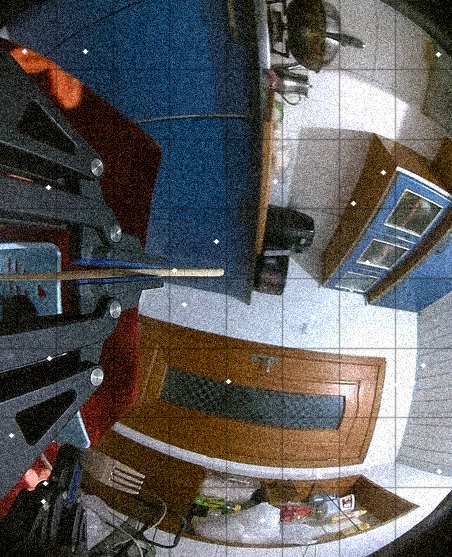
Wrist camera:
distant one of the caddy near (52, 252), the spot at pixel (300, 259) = spot at pixel (300, 259)
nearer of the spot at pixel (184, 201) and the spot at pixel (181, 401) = spot at pixel (184, 201)
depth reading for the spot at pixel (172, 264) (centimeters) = 131.1
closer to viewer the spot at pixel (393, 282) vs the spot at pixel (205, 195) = spot at pixel (205, 195)
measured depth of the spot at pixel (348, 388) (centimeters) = 113.2
